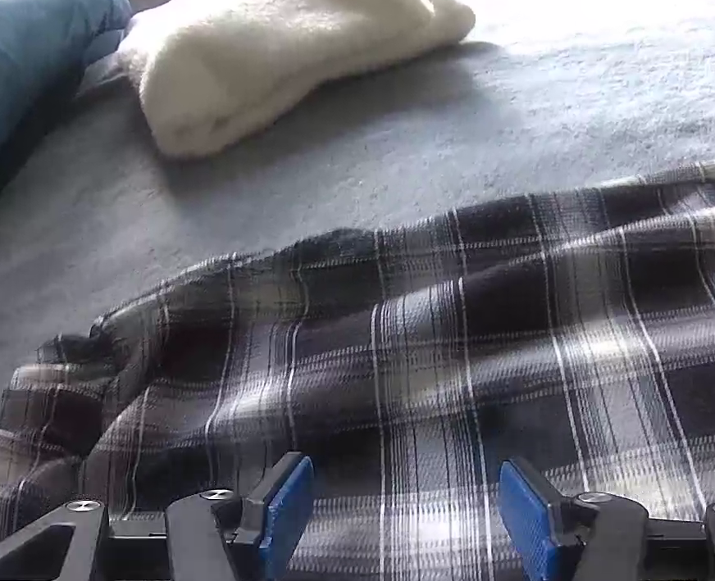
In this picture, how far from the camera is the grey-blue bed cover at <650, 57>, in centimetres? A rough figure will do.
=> Roughly 33 centimetres from the viewpoint.
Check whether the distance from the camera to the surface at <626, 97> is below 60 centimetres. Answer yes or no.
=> Yes
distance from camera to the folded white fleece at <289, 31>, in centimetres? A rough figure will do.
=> 36 centimetres, roughly.
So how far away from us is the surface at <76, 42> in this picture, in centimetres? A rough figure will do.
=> About 47 centimetres from the camera.
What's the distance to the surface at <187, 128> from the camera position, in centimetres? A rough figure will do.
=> 37 centimetres from the camera.
